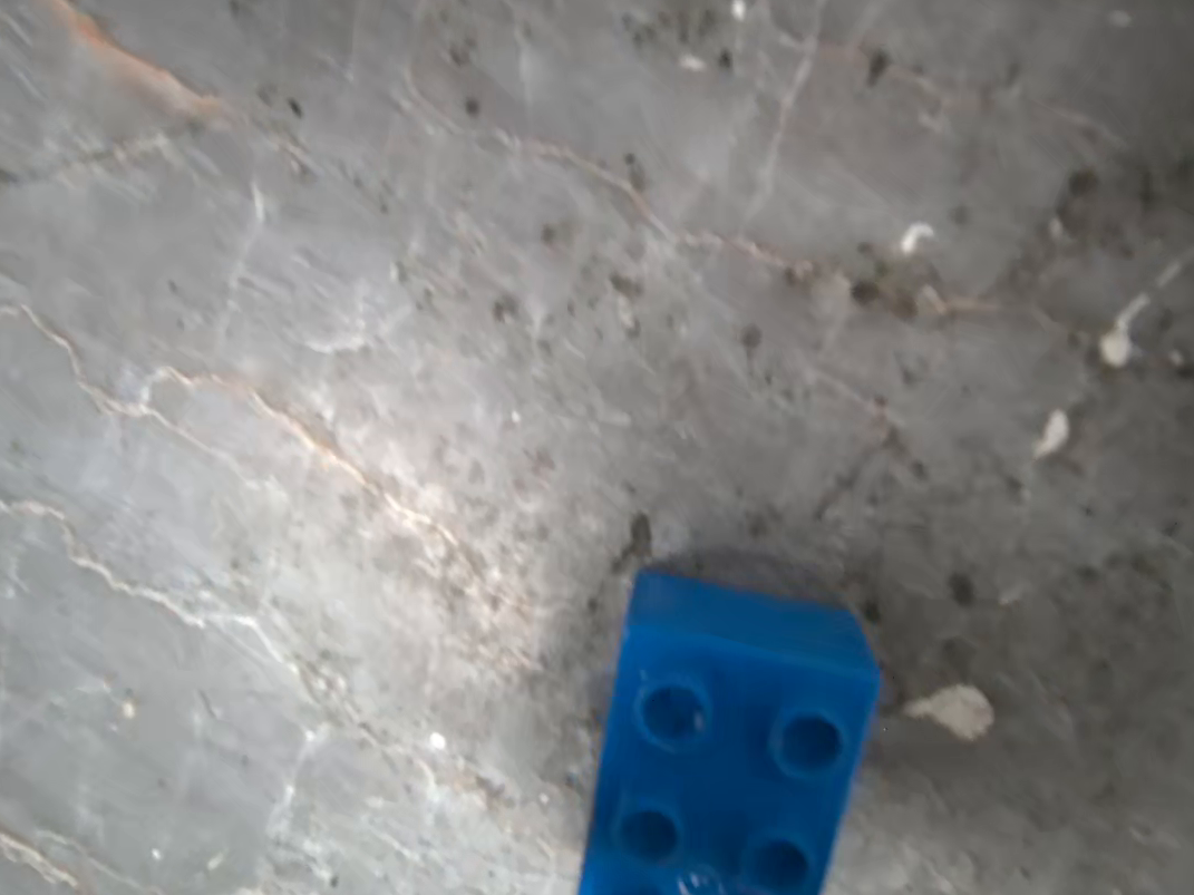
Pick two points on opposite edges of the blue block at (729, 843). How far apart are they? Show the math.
True size ≈ 3.0 cm
Endpoints: (593, 816), (828, 863)
Size in pixels = √((828 - 593)² + (863 - 816)²) = 240 px
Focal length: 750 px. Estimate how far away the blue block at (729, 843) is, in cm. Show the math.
Depth = focal length · true size / size in pixels = 750 · 3.0 / 240 = 9.4 cm
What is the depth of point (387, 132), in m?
0.096
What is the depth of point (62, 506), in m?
0.114
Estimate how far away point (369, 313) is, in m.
0.102
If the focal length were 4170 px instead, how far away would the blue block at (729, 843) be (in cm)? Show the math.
Depth = focal length · true size / size in pixels = 4170 · 3.0 / 240 = 52.1 cm
